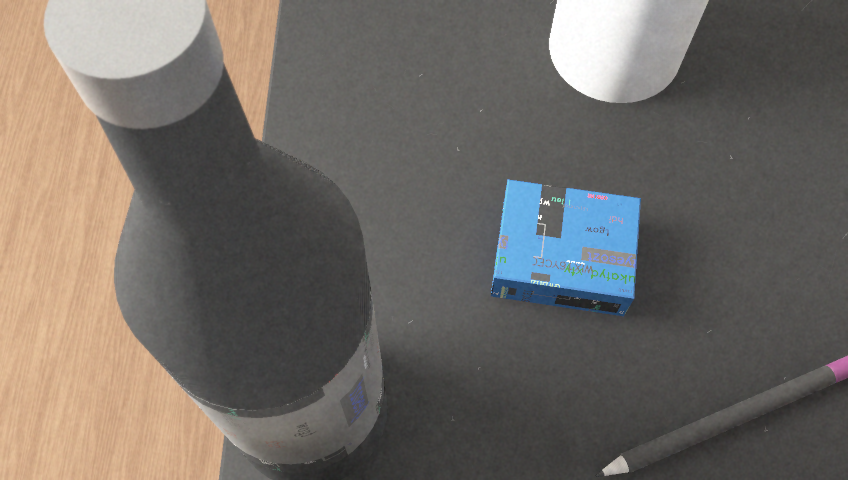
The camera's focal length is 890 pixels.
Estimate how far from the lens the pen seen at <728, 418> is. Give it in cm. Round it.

43 cm

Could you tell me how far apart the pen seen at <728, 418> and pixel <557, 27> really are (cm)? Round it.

23 cm

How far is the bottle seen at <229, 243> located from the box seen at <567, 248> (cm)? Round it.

25 cm

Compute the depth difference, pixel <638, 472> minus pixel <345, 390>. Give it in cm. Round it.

11 cm

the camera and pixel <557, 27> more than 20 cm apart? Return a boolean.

true

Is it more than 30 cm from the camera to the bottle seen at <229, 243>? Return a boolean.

false

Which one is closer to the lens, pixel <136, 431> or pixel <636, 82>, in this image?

pixel <636, 82>

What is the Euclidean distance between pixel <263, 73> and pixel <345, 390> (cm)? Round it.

143 cm

